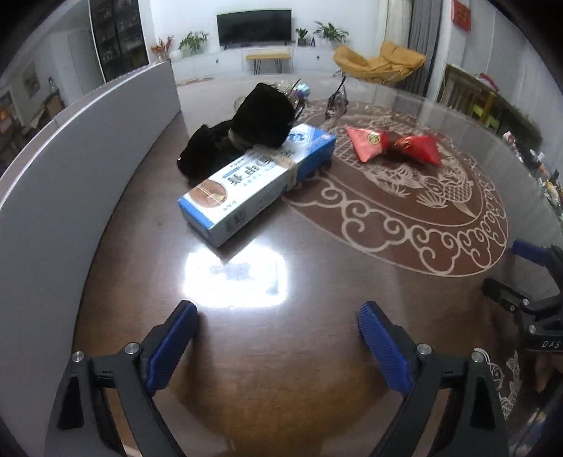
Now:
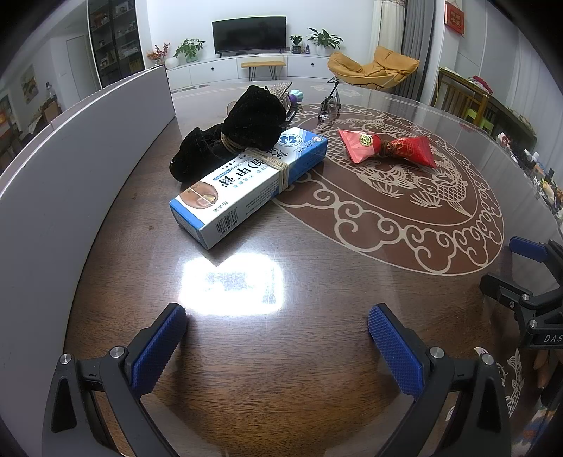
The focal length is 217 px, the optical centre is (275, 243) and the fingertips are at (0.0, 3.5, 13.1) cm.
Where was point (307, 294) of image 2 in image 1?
[314, 293]
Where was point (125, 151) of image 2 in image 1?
[131, 147]
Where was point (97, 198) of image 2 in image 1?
[104, 193]
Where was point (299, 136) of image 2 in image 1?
[307, 133]
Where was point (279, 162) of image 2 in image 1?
[288, 160]
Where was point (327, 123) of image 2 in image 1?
[334, 119]
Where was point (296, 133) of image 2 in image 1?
[304, 130]
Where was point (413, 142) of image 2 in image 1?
[420, 141]
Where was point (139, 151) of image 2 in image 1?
[145, 146]
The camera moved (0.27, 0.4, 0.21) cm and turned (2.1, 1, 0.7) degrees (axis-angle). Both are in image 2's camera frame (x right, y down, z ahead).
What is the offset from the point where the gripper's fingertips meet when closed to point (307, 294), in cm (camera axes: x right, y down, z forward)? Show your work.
In image 1: (314, 293)
Lens distortion: small
Corrected for the turn = (314, 293) rotated by (-2.1, -1, -0.7) degrees = (311, 301)
Shift in y = 301 - 294 = 7 px, too small to triangulate
Depth ≈ 10.9 cm
Right of the camera = (x - centre x) * depth / focal length = (307 - 275) * 10.9 / 217 = 1.6 cm
Down from the camera = (y - centre y) * depth / focal length = (294 - 243) * 10.9 / 217 = 2.6 cm
Offset = (right, down, depth) - fingertips = (1.6, 2.6, 10.9) - (0.0, 3.5, 13.1) = (1.6, -0.9, -2.2) cm
Between the fingers? maybe
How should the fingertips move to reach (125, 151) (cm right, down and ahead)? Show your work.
In image 1: (131, 147)
Lens distortion: too large to triangulate
Depth ≈ 16.9 cm
Right of the camera ≈ -15.4 cm
Down from the camera ≈ -9.5 cm
Offset = (right, down, depth) - fingertips = (-15.4, -9.5, 16.9) - (0.0, 3.5, 13.1) = (-15.4, -13.0, 3.8) cm
Between the fingers? no
